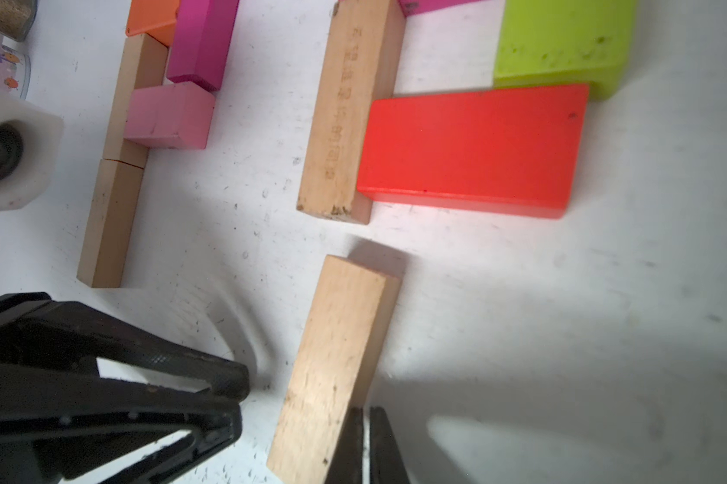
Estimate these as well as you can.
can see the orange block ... yep
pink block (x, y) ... <169, 114>
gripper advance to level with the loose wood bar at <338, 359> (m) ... 0.01
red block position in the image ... <474, 148>
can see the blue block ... nope
